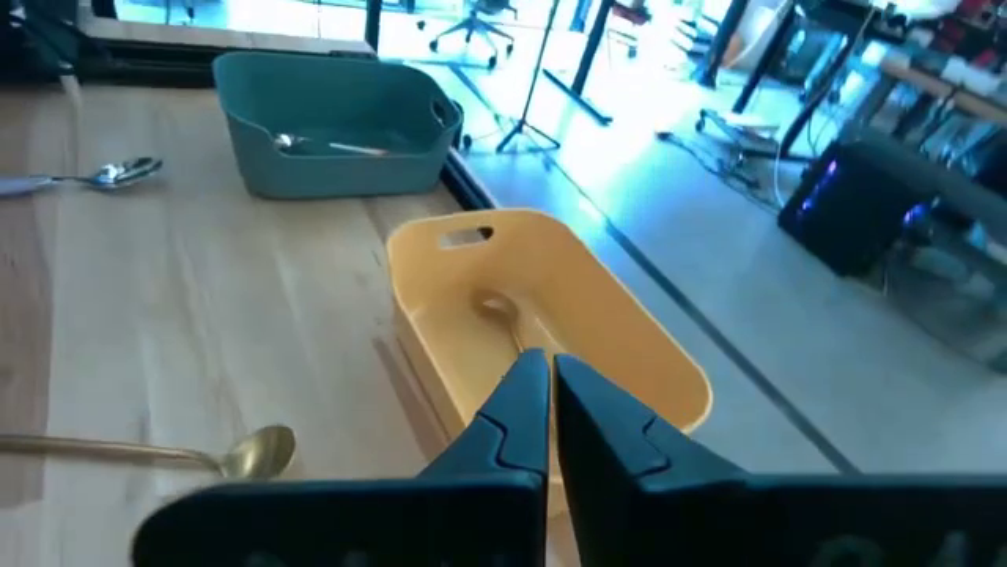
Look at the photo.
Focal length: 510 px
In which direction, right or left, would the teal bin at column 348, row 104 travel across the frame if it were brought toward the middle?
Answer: right
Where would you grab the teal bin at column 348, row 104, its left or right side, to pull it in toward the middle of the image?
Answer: right
